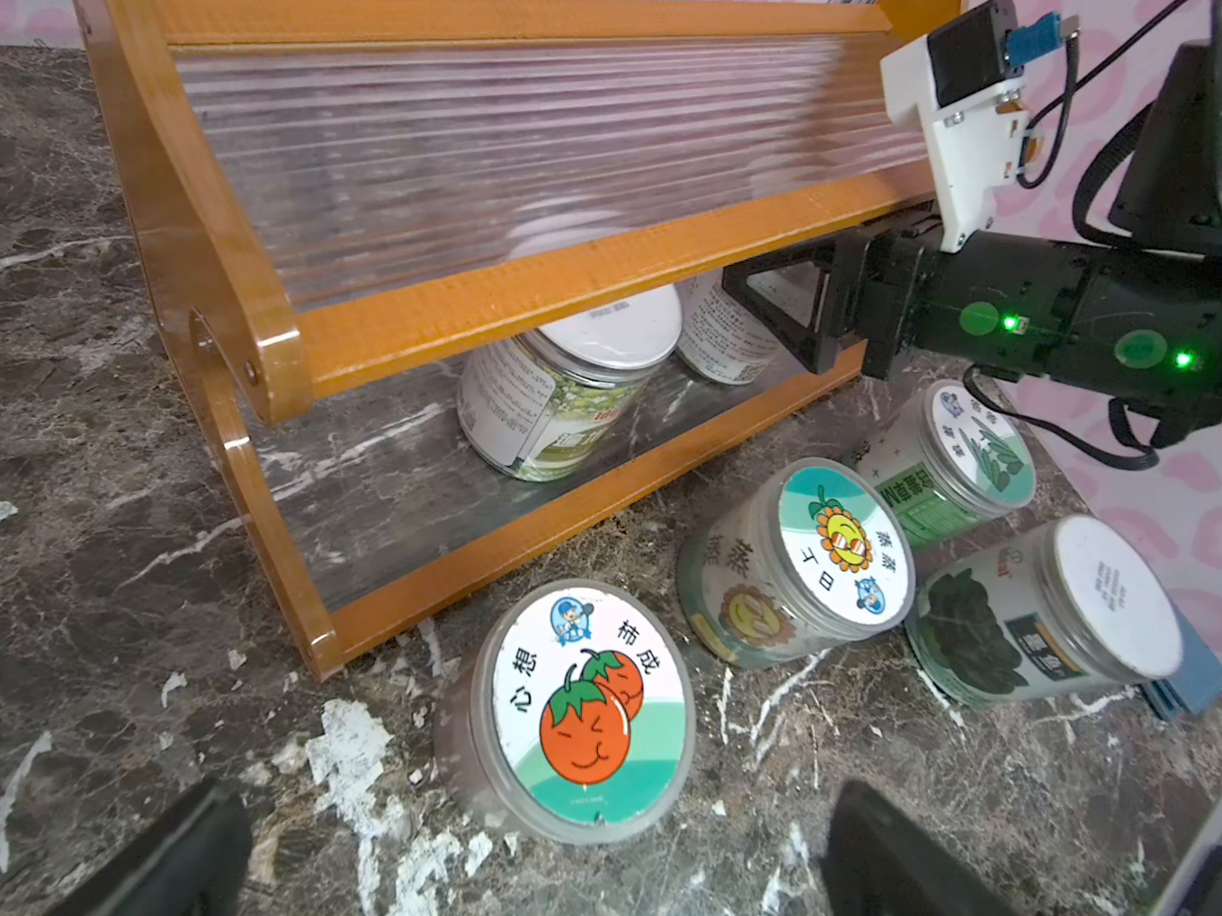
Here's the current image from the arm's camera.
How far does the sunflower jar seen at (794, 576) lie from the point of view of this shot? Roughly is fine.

The sunflower jar seen at (794, 576) sits about 0.27 metres away.

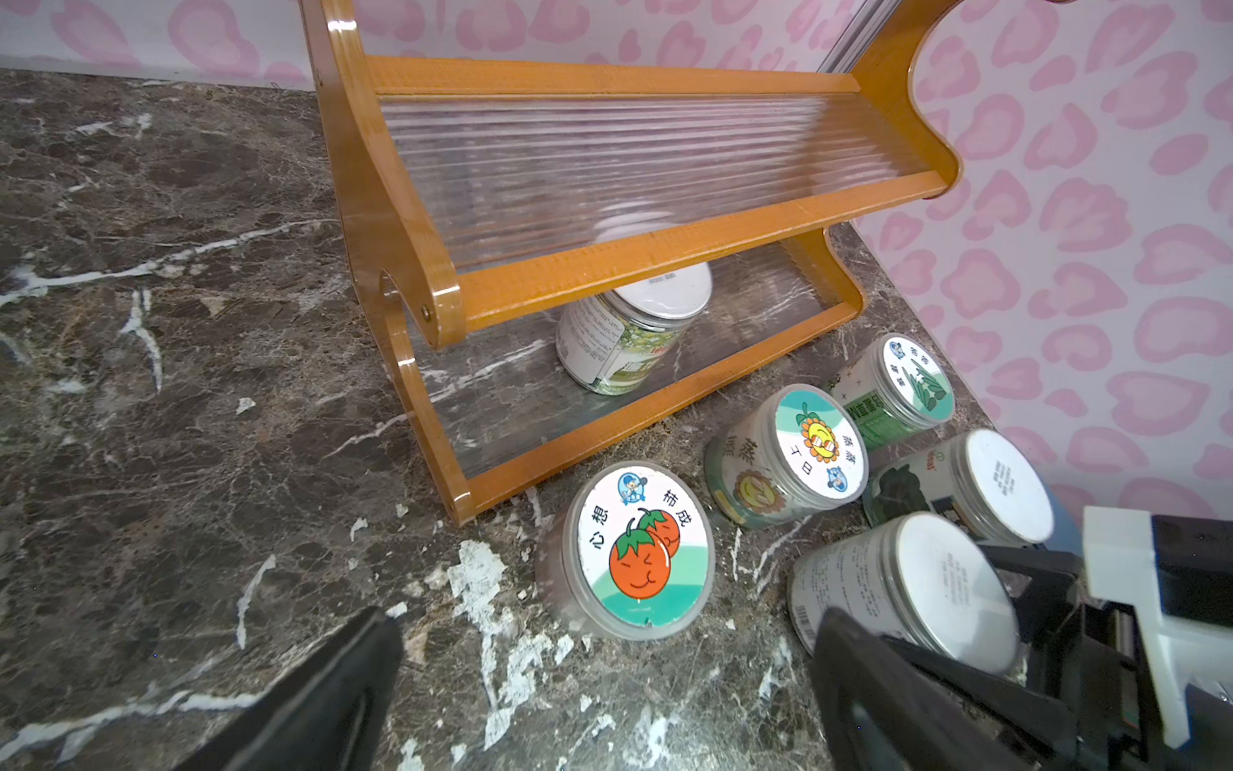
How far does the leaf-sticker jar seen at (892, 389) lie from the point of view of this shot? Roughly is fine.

The leaf-sticker jar seen at (892, 389) sits about 0.36 metres away.

